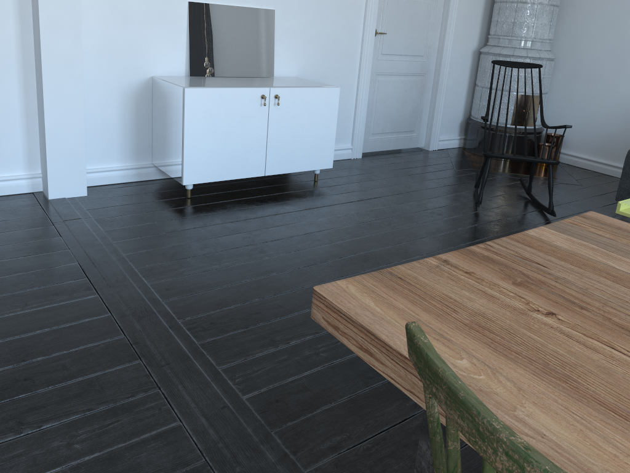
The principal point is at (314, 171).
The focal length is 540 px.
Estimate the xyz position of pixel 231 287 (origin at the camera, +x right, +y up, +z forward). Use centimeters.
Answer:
(-38, -52, 244)

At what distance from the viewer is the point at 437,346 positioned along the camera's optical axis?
839 mm

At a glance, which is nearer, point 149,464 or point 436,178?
point 149,464

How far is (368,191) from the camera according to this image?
158 inches

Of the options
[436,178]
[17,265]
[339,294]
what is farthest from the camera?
[436,178]

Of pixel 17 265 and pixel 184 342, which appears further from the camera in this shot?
pixel 17 265

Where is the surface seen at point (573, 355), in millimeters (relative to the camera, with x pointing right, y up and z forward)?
(408, -288, 854)

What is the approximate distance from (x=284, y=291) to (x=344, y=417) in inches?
32.1

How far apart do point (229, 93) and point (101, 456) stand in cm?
234

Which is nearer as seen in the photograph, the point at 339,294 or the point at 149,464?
the point at 339,294

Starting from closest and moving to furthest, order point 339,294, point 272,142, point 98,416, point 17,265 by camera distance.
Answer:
1. point 339,294
2. point 98,416
3. point 17,265
4. point 272,142

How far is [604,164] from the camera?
5.20m

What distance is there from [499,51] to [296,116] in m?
2.52

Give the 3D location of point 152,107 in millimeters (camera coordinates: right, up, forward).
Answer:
(-1120, 443, 3728)

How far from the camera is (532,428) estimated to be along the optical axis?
68cm

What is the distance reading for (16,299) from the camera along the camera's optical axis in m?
2.20

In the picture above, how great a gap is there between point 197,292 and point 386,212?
160cm

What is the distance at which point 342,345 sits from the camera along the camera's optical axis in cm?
208

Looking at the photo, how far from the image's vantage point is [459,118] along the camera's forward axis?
226 inches

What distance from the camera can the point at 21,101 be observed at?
326cm

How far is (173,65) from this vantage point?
12.3 feet

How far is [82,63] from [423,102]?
3.32 m

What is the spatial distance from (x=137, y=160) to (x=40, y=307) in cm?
174
